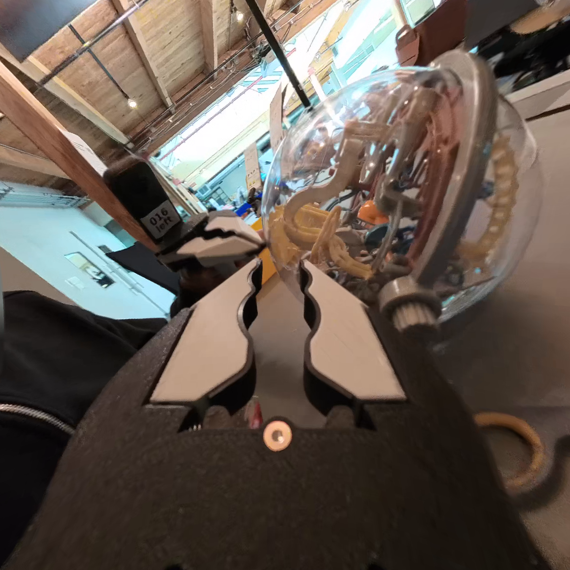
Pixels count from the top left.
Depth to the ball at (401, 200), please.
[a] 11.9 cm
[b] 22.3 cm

a

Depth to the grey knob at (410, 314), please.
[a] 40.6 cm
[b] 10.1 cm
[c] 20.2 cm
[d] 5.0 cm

b

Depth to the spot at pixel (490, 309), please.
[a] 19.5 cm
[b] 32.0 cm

a

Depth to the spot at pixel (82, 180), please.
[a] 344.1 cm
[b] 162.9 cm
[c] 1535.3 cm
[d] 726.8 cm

b

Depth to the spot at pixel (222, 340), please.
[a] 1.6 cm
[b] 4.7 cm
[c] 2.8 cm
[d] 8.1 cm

d

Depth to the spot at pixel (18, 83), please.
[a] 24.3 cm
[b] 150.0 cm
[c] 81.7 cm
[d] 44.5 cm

b

